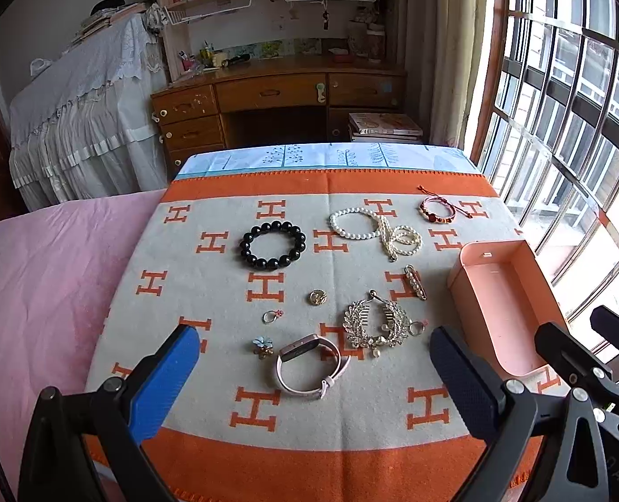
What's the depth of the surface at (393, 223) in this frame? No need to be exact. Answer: 40 centimetres
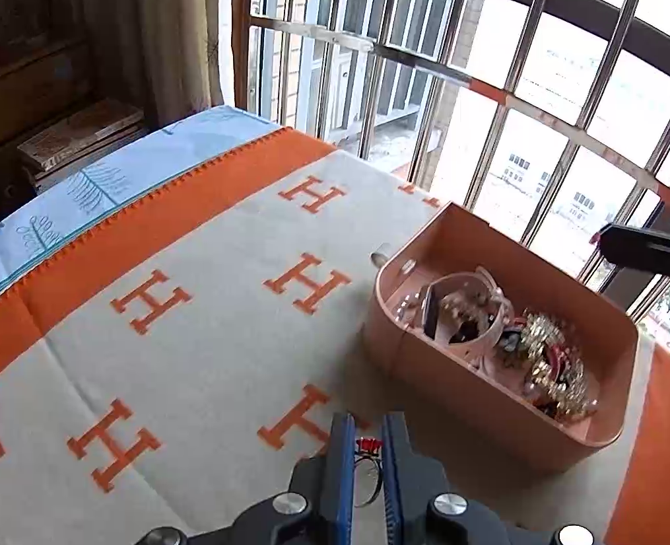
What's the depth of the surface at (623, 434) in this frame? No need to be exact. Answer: 22 centimetres
